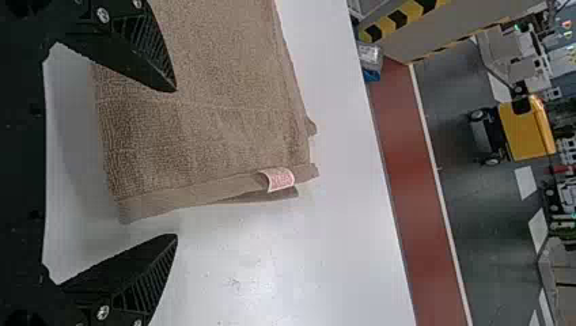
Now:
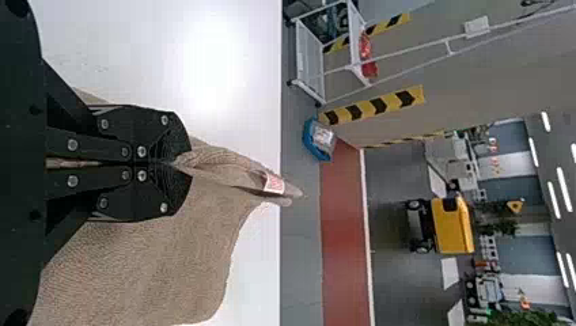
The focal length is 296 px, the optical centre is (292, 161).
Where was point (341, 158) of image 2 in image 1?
[391, 76]
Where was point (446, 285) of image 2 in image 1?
[523, 196]
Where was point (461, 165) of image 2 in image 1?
[527, 62]
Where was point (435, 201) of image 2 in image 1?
[502, 106]
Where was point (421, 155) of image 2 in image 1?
[478, 60]
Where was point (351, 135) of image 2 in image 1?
[397, 49]
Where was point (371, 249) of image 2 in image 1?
[437, 165]
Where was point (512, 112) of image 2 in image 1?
out of view
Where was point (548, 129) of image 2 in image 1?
out of view
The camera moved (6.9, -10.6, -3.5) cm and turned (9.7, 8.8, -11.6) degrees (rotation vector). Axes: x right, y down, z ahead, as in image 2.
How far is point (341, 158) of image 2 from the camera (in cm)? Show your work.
Same point in image 1: (391, 76)
Lens distortion: small
Without the rotation = (391, 76) rotated by (-9.7, -8.8, 11.6) degrees = (350, 146)
Shift in y = 146 − 158 = -12 px
Pixels from centre = 146 − 161 = -15 px
Depth = (focal length × move down − pixels from centre × move ahead) / shift = (296 × (-10.6) − (-15) × (-3.5)) / (-12) = (-3137.6 − 52.5) / (-12) = -3190.1 / (-12) = 265.8 cm
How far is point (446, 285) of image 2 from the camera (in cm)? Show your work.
Same point in image 1: (523, 196)
Lens distortion: small
Without the rotation = (523, 196) rotated by (-9.7, -8.8, 11.6) degrees = (450, 282)
Shift in x = 450 − 446 = 4 px, too small to triangulate
Depth ≈ 543.7 cm
